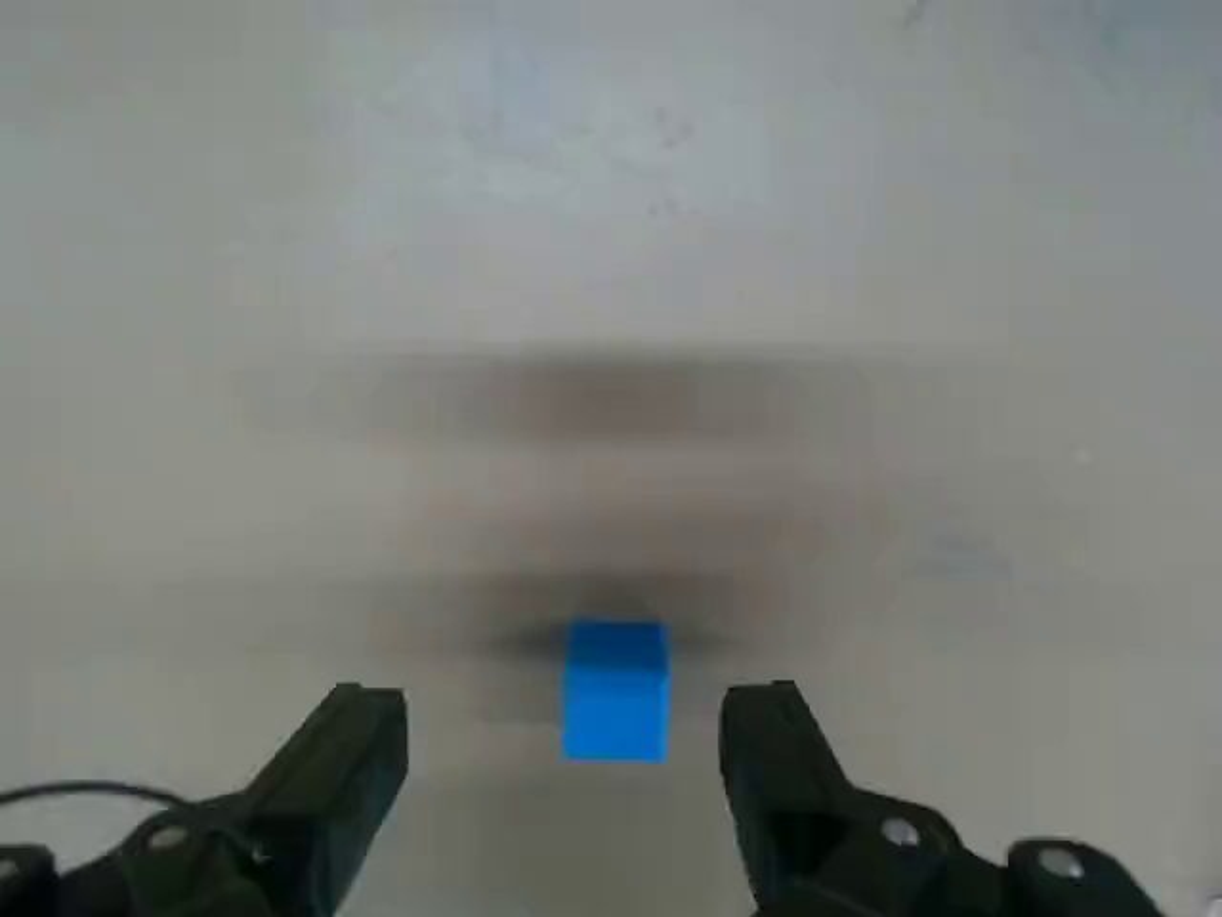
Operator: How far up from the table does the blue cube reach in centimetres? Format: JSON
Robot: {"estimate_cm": 3.9}
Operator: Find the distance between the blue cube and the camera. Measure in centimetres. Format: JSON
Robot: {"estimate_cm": 24.1}
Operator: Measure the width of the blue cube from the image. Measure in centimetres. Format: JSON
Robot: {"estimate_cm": 3.4}
